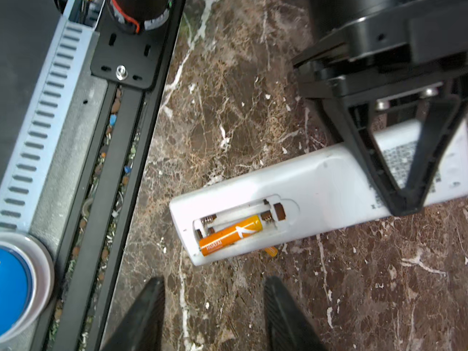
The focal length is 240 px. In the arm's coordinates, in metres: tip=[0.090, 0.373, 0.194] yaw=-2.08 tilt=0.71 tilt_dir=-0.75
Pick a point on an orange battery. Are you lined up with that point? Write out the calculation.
Orange battery: at (221, 239)
Spot straight below the gripper: (187, 256)
Error right in the image ≈ 0.020 m
Error up in the image ≈ 0.011 m
Image right, in the arm's axes = (cos(yaw), sin(yaw)) = (cos(-2.08), sin(-2.08)) = (-0.487, -0.873)
Image up, in the arm's axes = (-sin(yaw), cos(yaw)) = (0.873, -0.487)
Move = error right × image right + error up × image up = 0.020 × (-0.487, -0.873) + 0.011 × (0.873, -0.487) = (0.000, -0.023) m
Target = tip + move = (0.090, 0.373) + (0.000, -0.023) = (0.090, 0.350) m
Distance to move = √(0.000² + (-0.023)²) = 0.023 m
Lined up (within 0.02 m)? 0.023 ≥ 0.02, so no
